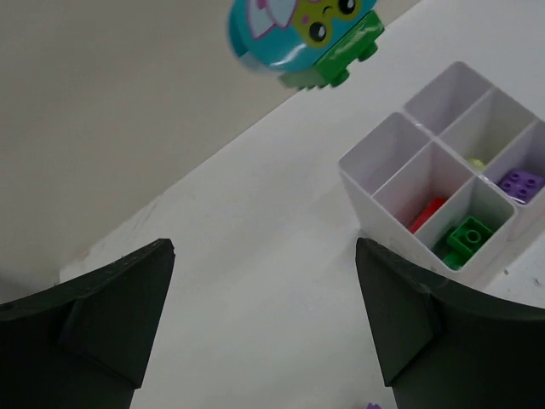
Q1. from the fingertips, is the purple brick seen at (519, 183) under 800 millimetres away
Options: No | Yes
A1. Yes

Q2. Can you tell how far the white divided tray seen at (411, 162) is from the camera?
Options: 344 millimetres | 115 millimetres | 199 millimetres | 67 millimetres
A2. 344 millimetres

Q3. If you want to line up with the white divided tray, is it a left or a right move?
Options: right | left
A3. right

